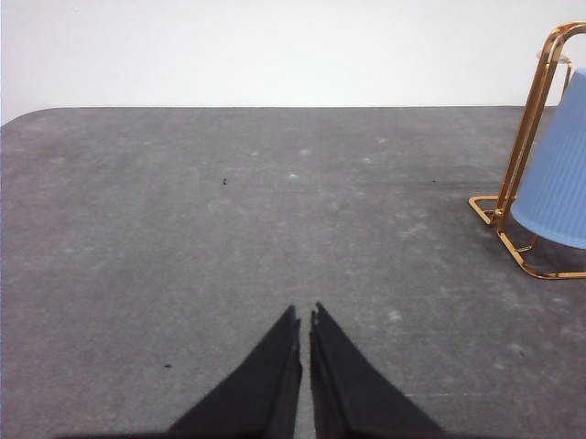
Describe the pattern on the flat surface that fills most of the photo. Mottled, with small specks
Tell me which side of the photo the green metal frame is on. It's on the right, but it's copper-gold, not green
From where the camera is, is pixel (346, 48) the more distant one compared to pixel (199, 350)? yes
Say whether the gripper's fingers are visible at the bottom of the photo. Yes, they are
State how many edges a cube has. 12 edges
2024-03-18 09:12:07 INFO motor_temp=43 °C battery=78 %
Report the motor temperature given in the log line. The motor temperature is 43 °C.
